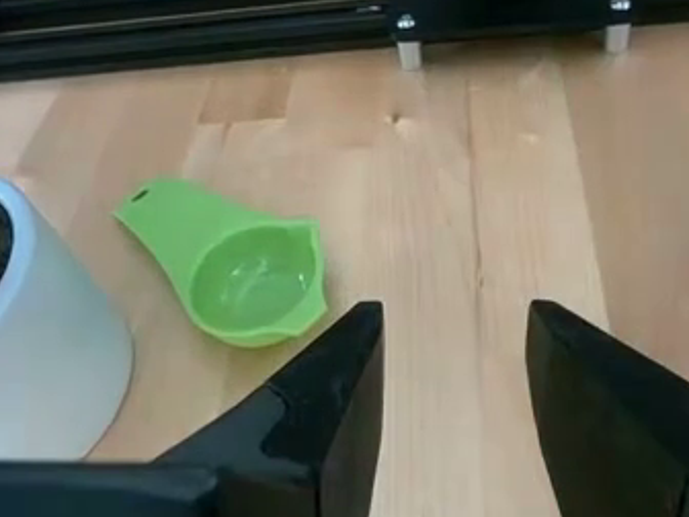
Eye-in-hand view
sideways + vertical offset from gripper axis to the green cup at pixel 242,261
7.0 cm left, 5.4 cm down
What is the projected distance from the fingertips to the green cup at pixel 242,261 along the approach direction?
roughly 14.5 cm
